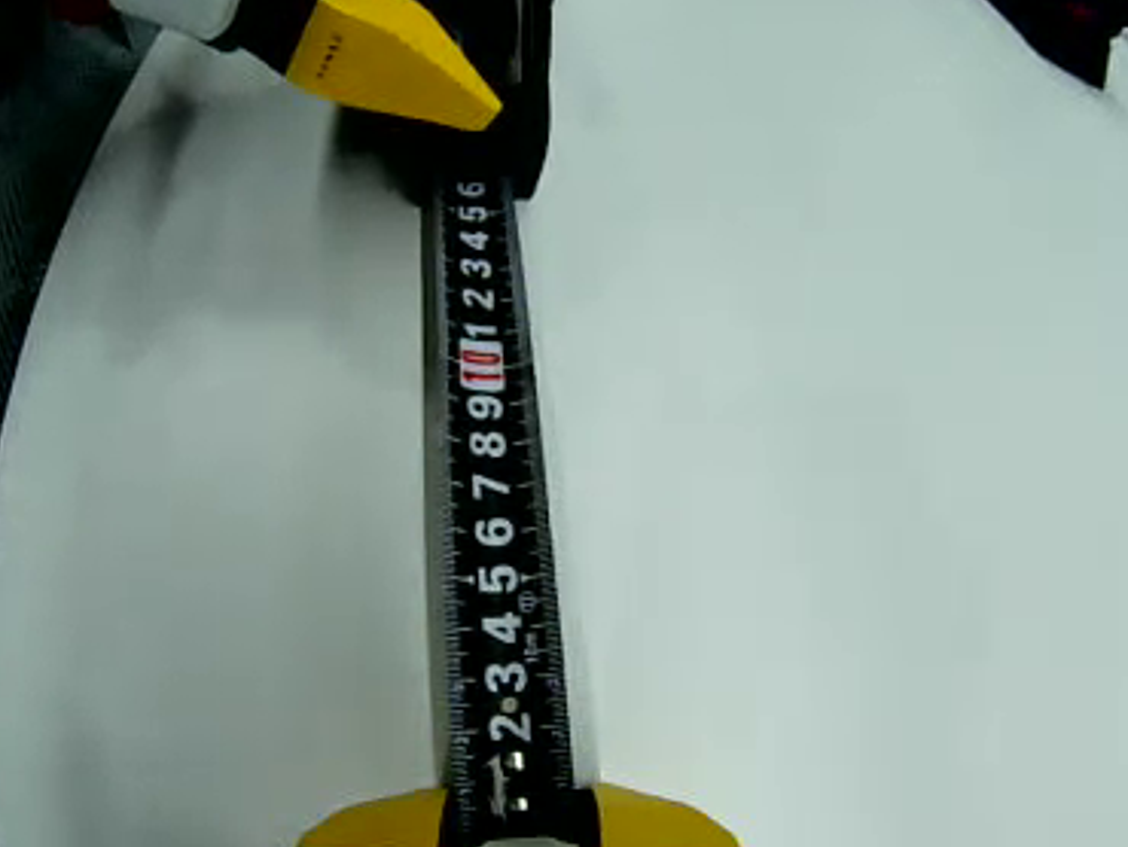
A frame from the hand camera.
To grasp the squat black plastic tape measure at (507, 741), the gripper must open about 2 centimeters.
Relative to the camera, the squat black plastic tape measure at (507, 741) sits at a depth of 11 centimeters.
